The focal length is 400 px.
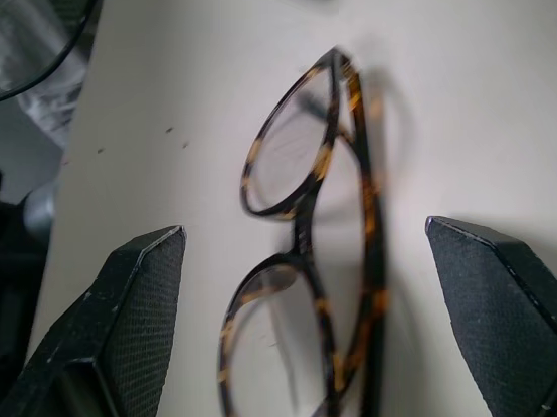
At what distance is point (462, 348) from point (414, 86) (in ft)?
0.29

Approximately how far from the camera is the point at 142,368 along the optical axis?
0.07 meters

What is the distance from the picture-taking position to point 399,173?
0.13 m

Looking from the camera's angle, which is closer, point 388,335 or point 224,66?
point 388,335

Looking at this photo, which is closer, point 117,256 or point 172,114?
point 117,256

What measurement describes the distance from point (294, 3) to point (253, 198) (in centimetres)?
9.8

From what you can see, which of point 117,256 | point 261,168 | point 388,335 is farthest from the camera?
point 261,168

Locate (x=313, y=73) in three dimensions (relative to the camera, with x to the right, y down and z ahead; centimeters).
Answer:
(1.3, -5.2, 15.5)

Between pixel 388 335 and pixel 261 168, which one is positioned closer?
pixel 388 335

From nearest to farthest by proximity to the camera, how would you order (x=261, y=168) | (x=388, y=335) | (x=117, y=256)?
(x=117, y=256) → (x=388, y=335) → (x=261, y=168)

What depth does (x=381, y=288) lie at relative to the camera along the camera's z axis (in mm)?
114

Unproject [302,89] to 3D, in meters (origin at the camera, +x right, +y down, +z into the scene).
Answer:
(0.009, -0.046, 0.155)

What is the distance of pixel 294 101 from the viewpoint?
0.15 metres

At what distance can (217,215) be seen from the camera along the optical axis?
0.15 metres

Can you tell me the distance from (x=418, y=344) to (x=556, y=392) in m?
0.04

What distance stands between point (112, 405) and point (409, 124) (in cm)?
11.5

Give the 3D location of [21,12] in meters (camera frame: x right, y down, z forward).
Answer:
(-0.594, -0.454, 0.902)

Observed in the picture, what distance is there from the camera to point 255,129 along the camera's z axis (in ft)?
0.52

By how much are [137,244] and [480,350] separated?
0.07m

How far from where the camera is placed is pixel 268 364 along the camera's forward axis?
0.12 metres

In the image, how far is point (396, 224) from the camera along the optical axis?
120 mm

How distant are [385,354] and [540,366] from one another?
4.6cm

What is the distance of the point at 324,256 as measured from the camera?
0.12m
